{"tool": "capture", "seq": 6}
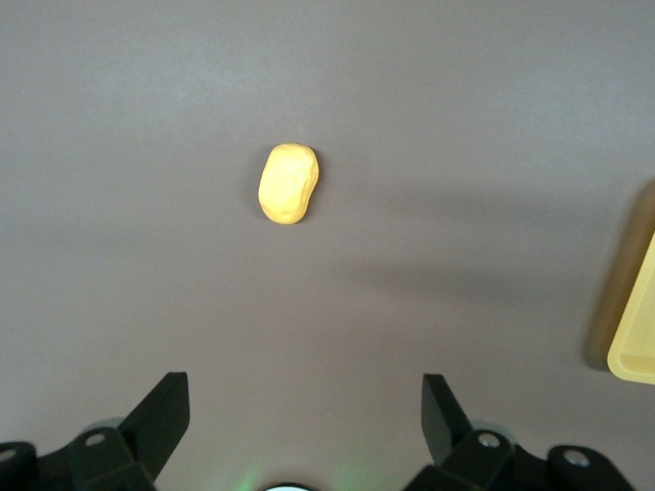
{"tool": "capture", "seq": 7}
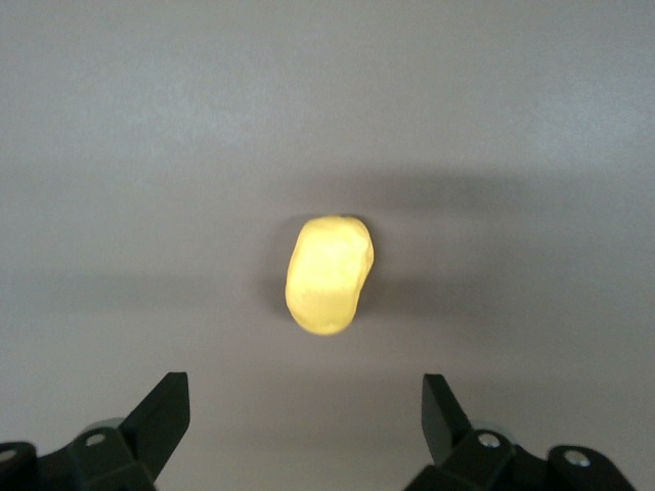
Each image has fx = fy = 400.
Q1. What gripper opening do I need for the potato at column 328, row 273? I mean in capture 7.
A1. 56 millimetres.

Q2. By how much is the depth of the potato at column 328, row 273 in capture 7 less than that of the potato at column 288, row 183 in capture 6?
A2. 164 millimetres.

